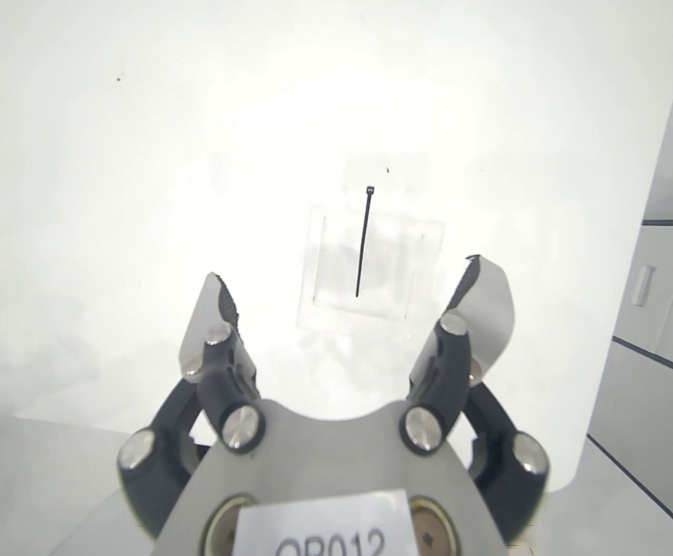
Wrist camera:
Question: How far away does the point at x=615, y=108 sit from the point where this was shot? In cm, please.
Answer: 17.0 cm, roughly.

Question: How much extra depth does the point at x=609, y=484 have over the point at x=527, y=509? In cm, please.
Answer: The point at x=609, y=484 sits 59.9 cm further back.

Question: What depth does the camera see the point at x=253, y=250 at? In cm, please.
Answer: 21.6 cm or so.

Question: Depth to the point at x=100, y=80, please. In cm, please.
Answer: Estimated at 19.7 cm.

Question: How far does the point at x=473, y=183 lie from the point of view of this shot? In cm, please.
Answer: Maybe 18.8 cm.

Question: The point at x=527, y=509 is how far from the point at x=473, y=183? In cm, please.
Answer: About 18.7 cm, straight-line.

